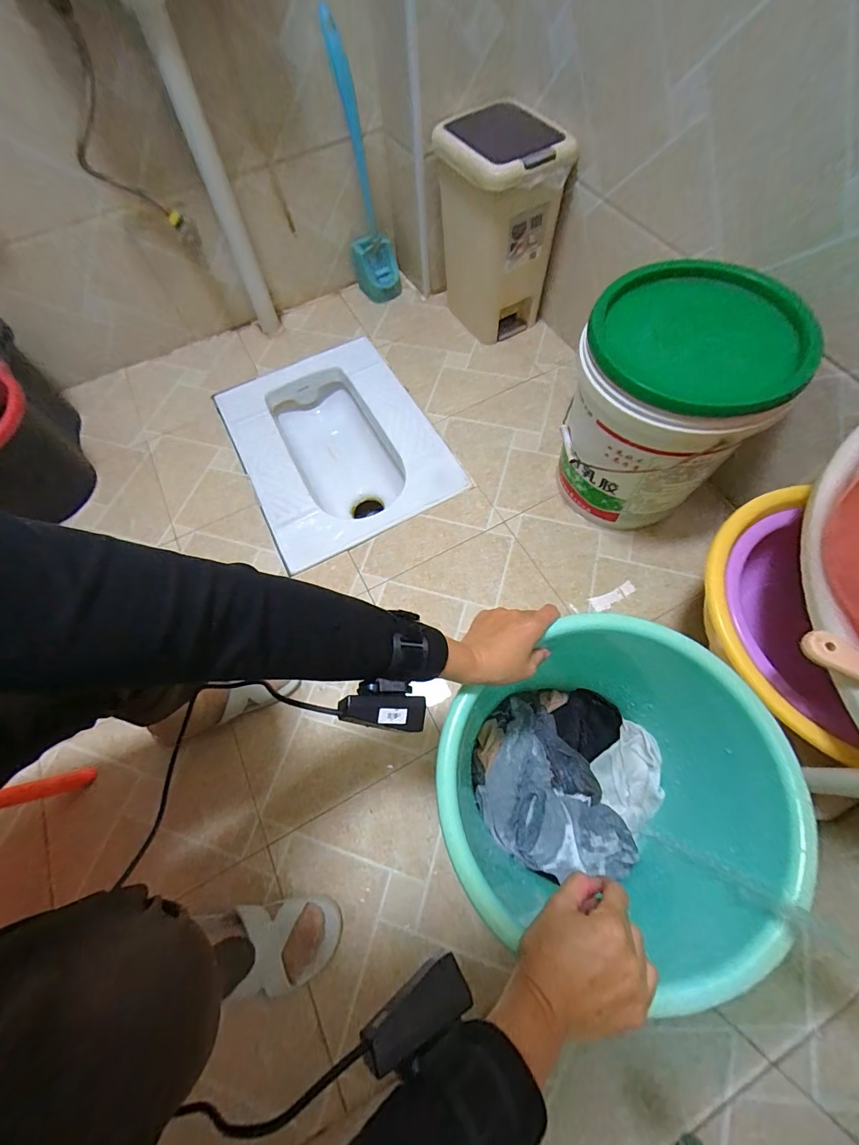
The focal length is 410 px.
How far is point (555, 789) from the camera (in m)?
0.52
